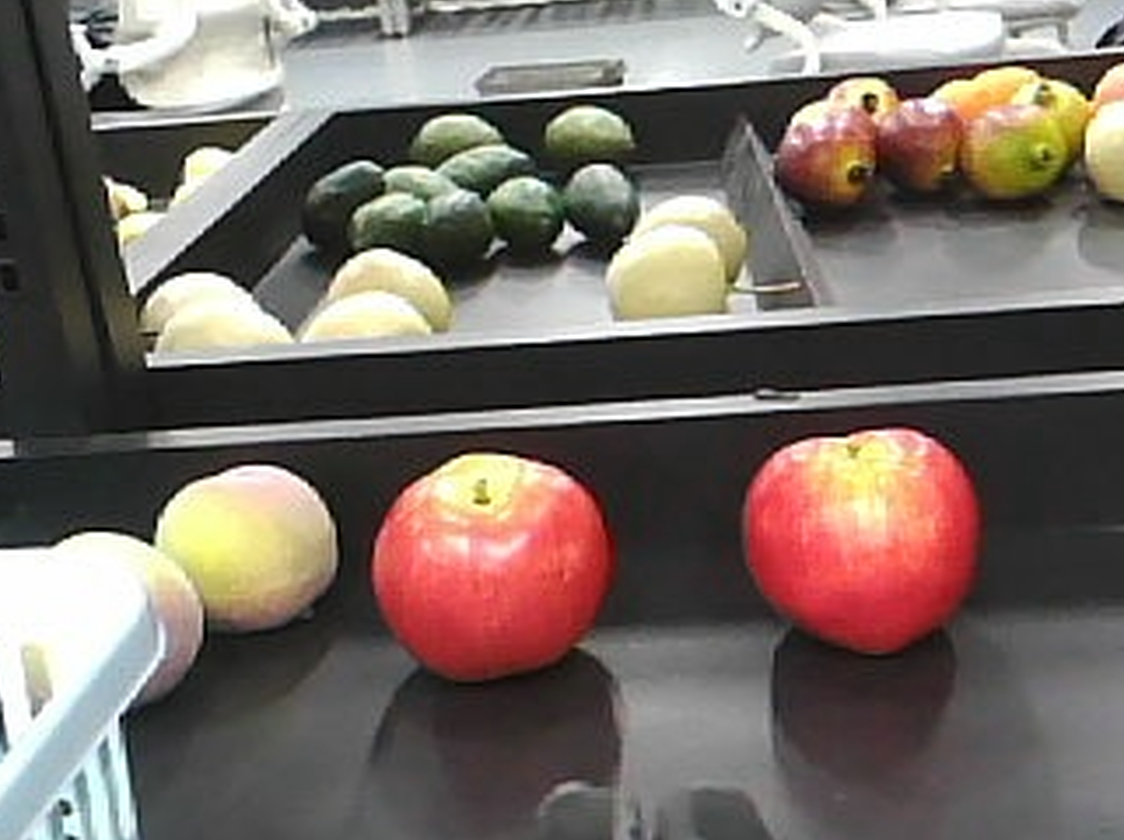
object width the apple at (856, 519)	9.5 cm.
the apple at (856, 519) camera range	69.3 cm.
